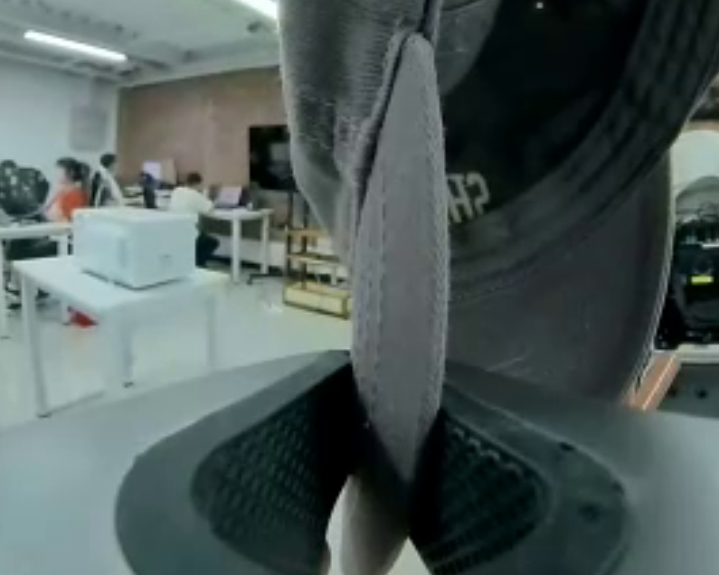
pixel (156, 98) distance from lens (cm) = 454
which farther pixel (297, 324) vs pixel (305, 280) = pixel (305, 280)
real distance pixel (188, 278) to pixel (305, 280) (cm) = 239
camera-nearest of pixel (234, 343) and pixel (259, 272) = pixel (234, 343)
range to pixel (679, 307) (cm) = 91
spatial distance pixel (679, 307) to pixel (297, 324) (cm) = 265
